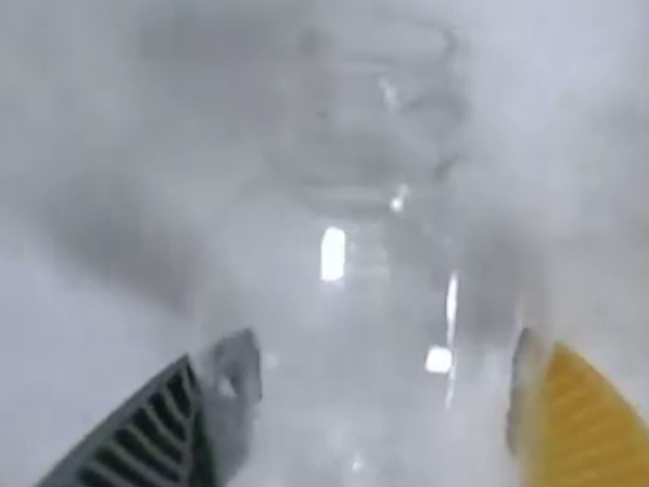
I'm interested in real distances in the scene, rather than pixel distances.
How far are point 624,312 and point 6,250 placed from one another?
95 millimetres

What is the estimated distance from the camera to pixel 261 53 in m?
0.11

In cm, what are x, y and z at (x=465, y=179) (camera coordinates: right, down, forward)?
(1.9, -0.9, 11.2)

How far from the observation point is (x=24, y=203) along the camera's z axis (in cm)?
12.3

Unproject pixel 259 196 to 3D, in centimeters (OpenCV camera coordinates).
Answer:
(-0.9, -0.7, 11.5)

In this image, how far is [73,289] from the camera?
0.13 meters

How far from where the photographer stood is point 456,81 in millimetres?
108

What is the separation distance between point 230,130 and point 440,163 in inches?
1.15

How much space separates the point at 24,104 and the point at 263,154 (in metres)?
0.03

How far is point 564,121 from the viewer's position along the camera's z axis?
11.1 centimetres

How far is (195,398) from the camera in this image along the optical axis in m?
0.11

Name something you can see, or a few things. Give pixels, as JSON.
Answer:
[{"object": "clear bottle", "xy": [372, 216]}]

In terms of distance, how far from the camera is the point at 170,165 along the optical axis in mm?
118

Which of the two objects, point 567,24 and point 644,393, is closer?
point 567,24

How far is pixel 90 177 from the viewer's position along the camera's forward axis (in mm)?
120

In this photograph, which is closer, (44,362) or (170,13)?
(170,13)

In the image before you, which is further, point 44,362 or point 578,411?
point 44,362
